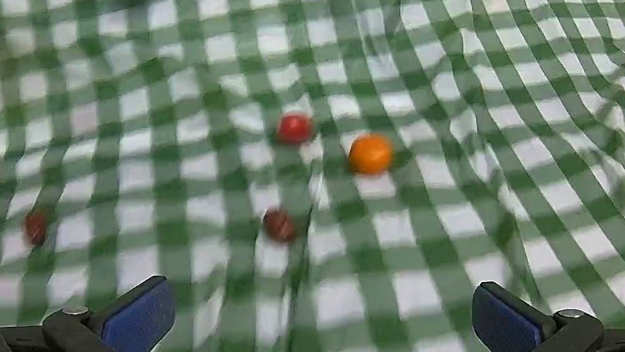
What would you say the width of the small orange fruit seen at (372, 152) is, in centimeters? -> 4.0 cm wide.
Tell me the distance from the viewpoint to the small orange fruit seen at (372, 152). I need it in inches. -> Roughly 16.2 in.
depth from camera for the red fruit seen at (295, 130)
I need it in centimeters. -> Close to 44.3 cm.
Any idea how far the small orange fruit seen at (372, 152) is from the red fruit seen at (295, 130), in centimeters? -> Looks like 7.9 cm.
